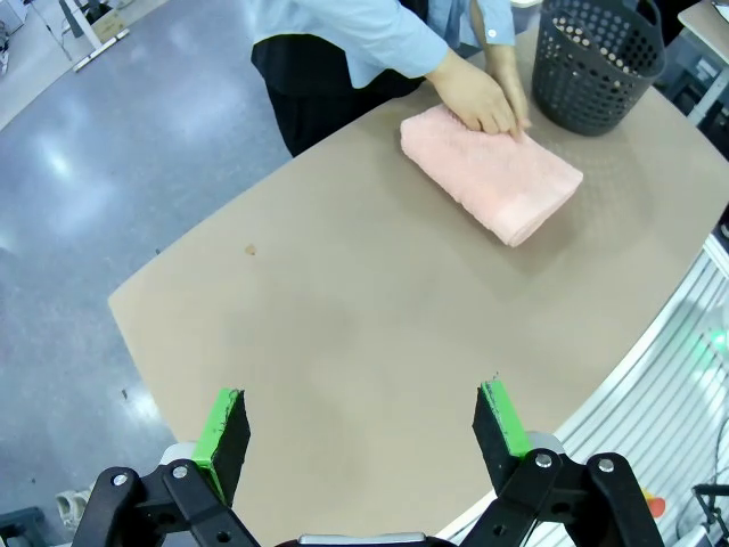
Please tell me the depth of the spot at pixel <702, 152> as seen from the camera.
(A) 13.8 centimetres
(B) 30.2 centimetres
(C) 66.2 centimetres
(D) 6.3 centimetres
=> C
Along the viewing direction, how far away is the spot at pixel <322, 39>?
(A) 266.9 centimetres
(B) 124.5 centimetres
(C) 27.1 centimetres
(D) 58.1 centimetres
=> D
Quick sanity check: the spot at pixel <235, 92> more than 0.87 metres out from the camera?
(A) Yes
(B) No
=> A
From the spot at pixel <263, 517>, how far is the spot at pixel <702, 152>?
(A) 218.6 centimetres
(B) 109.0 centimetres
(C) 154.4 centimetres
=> B
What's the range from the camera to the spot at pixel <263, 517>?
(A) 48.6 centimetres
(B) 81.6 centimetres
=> A
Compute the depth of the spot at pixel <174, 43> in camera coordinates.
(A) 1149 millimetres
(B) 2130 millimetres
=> B
